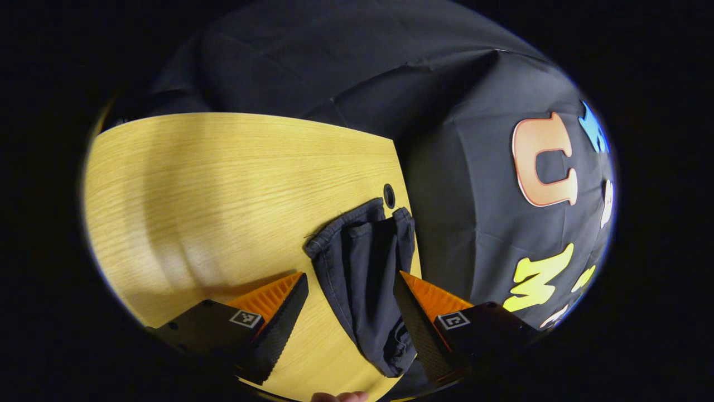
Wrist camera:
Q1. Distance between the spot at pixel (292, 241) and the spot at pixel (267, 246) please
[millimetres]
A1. 27 millimetres

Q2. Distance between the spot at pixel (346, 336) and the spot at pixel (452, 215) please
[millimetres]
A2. 412 millimetres

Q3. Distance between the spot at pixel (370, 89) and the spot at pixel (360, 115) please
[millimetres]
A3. 102 millimetres

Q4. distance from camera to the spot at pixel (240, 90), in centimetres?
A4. 35.6 centimetres

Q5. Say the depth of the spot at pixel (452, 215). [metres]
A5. 0.434 metres

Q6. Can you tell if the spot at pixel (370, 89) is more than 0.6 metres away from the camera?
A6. nope

